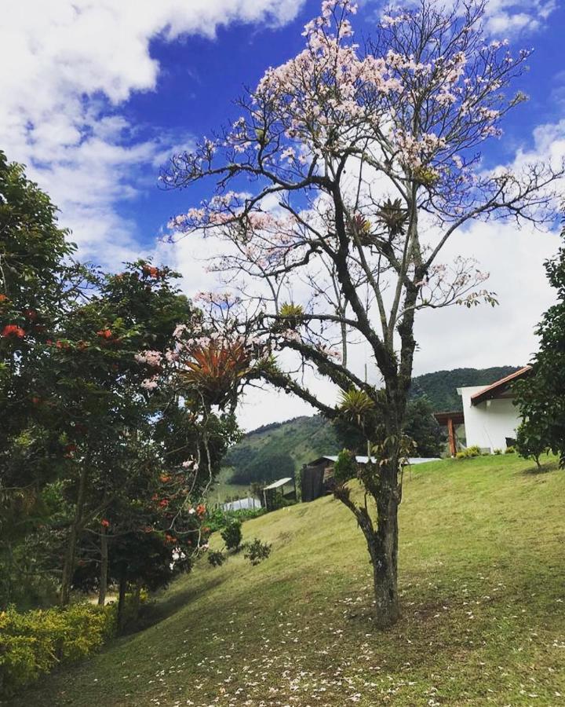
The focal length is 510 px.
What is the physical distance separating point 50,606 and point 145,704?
406 inches

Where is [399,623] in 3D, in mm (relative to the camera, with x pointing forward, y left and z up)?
(6504, -1474, -3408)

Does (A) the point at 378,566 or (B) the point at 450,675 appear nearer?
(B) the point at 450,675

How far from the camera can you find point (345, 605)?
7922 millimetres

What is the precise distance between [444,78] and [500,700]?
7668mm

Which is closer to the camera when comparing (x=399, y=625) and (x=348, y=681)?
(x=348, y=681)

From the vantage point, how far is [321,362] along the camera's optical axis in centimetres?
762

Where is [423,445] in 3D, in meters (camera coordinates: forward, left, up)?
(35.38, -9.69, -6.29)

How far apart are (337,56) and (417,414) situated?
3291 cm

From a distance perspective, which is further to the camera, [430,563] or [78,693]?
[430,563]

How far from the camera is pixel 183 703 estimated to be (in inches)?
221

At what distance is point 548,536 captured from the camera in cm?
982

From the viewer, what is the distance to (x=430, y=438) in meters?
36.8

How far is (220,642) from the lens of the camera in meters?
7.79

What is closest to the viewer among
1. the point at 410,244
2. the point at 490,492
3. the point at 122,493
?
the point at 410,244

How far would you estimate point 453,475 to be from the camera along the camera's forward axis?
1939cm

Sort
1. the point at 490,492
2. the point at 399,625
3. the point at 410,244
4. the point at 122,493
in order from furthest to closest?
1. the point at 490,492
2. the point at 122,493
3. the point at 410,244
4. the point at 399,625

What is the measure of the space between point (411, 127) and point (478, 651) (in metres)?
6.99

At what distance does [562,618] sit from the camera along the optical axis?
232 inches

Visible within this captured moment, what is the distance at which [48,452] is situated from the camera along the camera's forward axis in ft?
26.9

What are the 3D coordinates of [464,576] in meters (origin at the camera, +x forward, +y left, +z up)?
(8.04, -2.85, -3.48)

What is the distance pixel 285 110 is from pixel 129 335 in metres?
3.78

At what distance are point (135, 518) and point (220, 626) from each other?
12.9 feet
